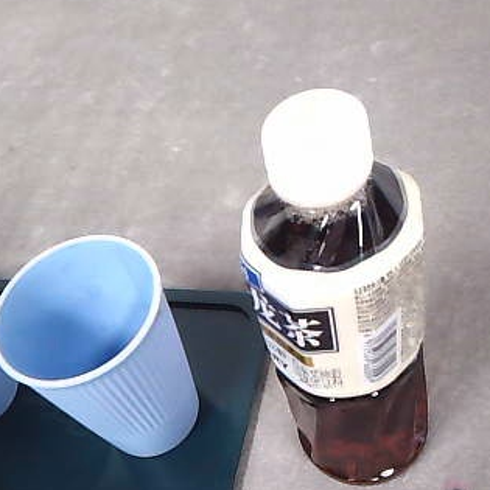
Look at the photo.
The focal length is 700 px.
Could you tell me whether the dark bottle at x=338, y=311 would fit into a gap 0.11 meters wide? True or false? true
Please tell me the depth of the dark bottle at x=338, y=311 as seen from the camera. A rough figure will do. 9 inches
